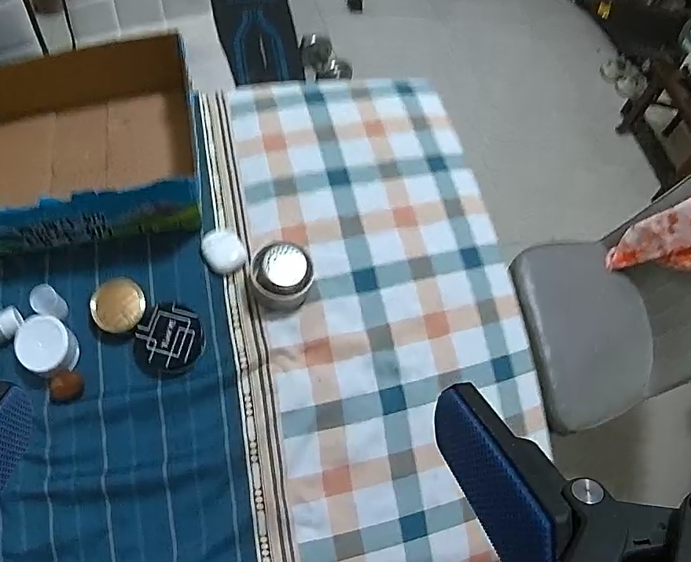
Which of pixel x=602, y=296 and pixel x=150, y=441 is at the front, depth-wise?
pixel x=150, y=441
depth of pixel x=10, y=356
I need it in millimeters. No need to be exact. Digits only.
455
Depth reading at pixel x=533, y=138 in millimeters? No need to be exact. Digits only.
1719
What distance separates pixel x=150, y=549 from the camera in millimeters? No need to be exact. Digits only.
412
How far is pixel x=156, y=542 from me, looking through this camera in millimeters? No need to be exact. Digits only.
416
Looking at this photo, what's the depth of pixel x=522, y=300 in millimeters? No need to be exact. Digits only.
943
